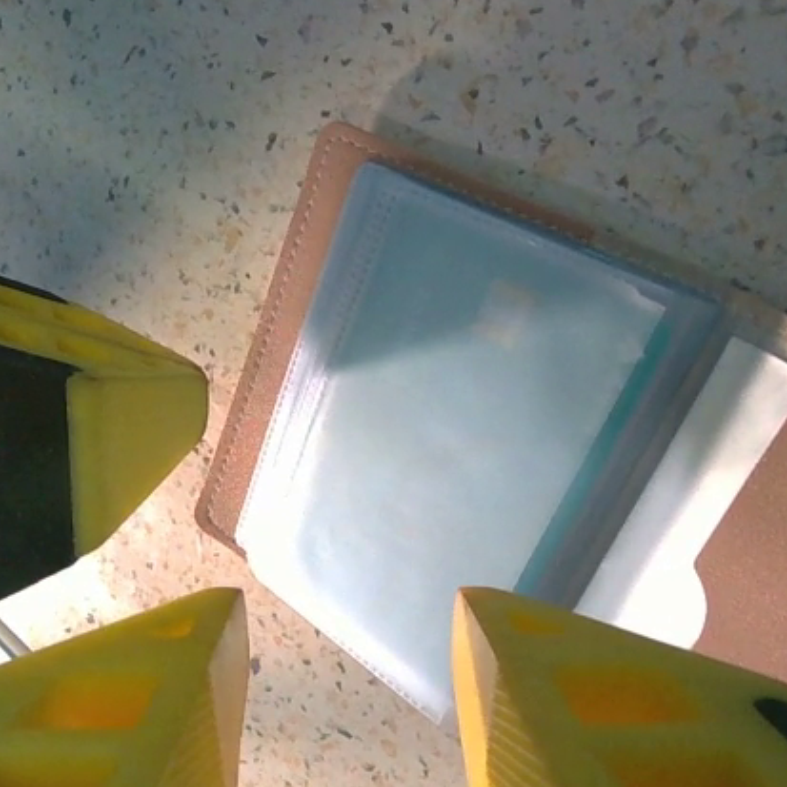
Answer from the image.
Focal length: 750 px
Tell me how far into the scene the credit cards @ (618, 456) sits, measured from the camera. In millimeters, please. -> around 126 millimetres
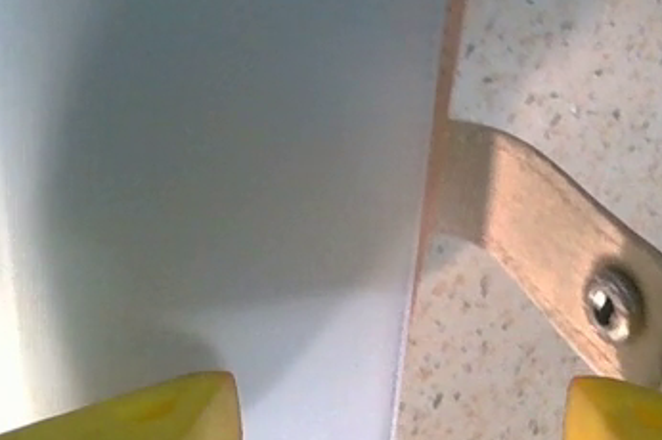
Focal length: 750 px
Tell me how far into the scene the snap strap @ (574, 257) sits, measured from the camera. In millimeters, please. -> around 104 millimetres
